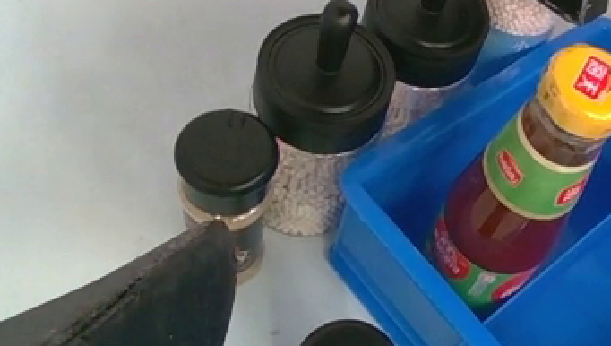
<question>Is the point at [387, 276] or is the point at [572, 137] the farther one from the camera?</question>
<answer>The point at [387, 276] is further away.</answer>
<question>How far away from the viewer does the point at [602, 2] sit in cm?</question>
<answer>Its depth is about 31.0 centimeters.</answer>
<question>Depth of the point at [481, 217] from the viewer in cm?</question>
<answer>Maybe 31.2 centimeters.</answer>
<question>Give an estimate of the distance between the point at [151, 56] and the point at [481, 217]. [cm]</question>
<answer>roughly 24.3 centimeters</answer>
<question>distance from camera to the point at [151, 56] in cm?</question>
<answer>The camera is 47.3 centimeters from the point at [151, 56].</answer>
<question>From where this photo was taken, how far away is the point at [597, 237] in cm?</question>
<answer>Somewhere near 38.7 centimeters.</answer>
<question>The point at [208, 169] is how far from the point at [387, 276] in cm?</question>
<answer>About 10.4 centimeters apart.</answer>
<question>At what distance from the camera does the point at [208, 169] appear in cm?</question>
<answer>That's 32.0 centimeters.</answer>
